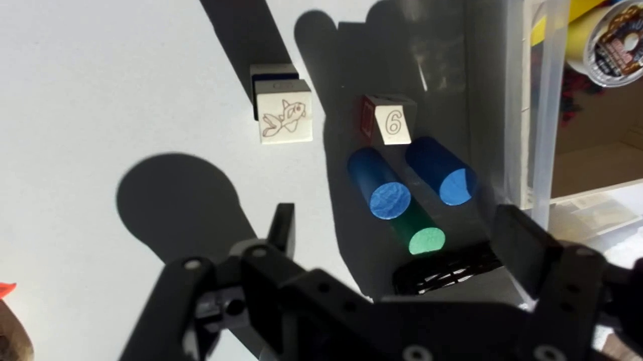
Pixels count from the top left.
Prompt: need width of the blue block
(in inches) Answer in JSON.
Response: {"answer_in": 1.1}

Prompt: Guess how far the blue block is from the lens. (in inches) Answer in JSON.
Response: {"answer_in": 9.7}

